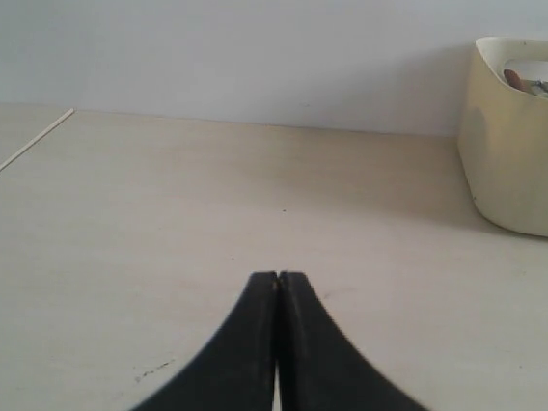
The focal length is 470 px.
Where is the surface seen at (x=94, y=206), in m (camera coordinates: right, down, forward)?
(-0.185, 0.001, 0.493)

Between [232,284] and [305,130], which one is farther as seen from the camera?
[305,130]

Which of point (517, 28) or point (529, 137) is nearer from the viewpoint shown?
point (529, 137)

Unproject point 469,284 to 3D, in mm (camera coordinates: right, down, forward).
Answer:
(166, 67, 410)

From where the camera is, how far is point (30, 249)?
43.5 centimetres

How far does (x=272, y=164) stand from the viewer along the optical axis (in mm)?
582

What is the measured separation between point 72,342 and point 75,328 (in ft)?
0.04

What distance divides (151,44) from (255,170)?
0.23m

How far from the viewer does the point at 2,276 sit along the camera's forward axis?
1.331ft

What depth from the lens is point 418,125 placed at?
655 mm

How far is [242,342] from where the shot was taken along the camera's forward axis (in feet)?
0.28

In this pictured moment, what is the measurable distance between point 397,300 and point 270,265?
0.362 ft

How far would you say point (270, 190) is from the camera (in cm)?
53.0

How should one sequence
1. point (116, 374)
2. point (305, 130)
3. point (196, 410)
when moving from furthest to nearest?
point (305, 130)
point (116, 374)
point (196, 410)

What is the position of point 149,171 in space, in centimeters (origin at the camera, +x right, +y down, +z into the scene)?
(-14.7, -4.0, 55.9)

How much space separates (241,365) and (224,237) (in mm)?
381

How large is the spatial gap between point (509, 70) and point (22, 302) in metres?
0.58

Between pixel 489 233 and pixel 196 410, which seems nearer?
pixel 196 410

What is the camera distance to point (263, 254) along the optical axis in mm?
437

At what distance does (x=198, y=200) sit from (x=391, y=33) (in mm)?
322

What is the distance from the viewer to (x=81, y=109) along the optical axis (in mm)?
707

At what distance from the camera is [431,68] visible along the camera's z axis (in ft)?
2.00

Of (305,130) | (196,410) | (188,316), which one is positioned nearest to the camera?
(196,410)
